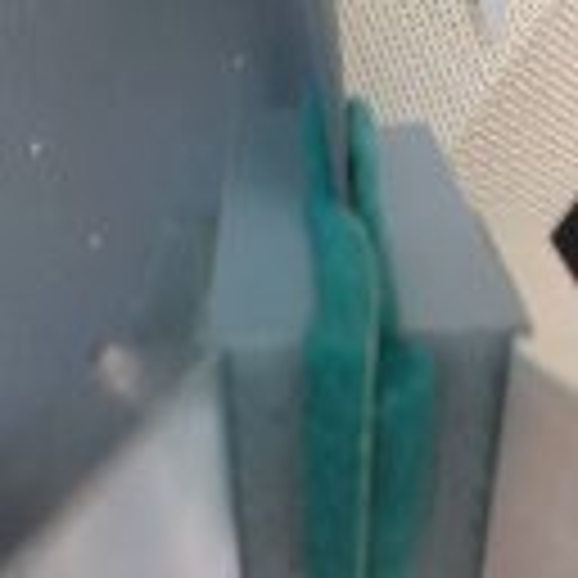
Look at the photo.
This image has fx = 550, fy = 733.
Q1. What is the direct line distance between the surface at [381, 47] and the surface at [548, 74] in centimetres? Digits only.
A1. 4.9

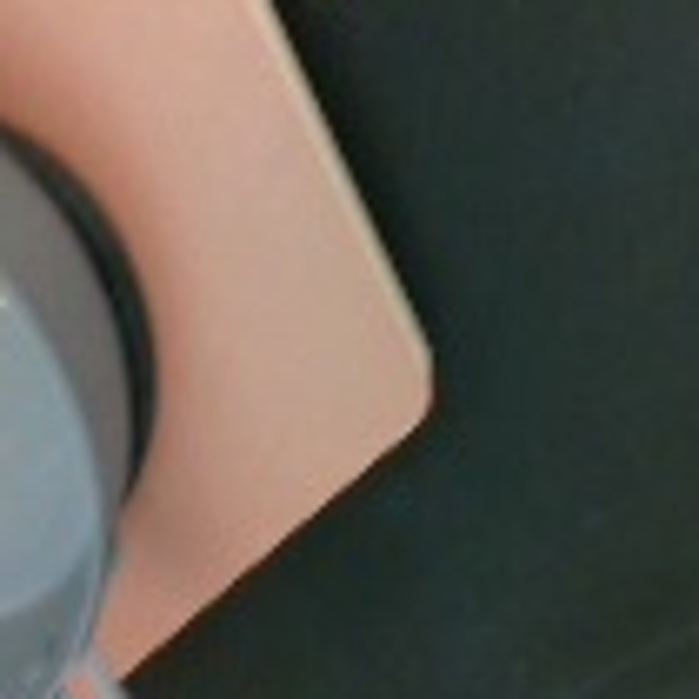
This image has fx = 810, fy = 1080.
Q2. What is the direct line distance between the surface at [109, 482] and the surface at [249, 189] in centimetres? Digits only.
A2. 7.1

